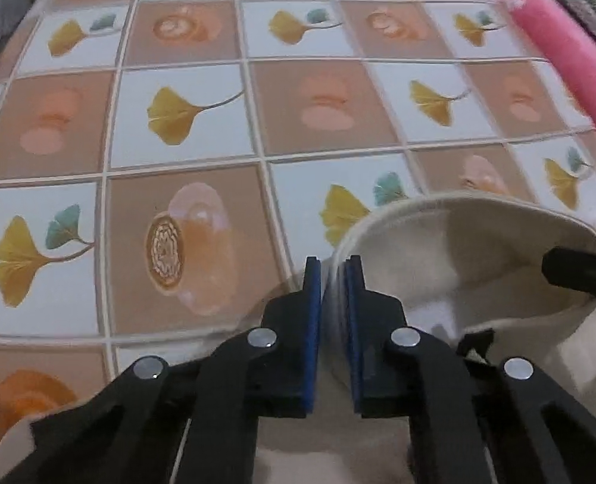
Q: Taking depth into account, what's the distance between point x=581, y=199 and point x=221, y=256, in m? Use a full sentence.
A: Point x=221, y=256 lies at a distance from point x=581, y=199 of about 0.288 m.
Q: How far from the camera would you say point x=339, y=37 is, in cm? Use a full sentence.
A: The range from the camera to point x=339, y=37 is 28.3 cm.
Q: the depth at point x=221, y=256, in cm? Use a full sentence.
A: Point x=221, y=256 has a depth from the camera of 19.3 cm.
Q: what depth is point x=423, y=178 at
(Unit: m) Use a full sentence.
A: Seen from the camera, point x=423, y=178 lies at a depth of 0.233 m.
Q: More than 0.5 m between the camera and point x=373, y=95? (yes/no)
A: no
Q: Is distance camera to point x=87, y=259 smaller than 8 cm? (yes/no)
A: no
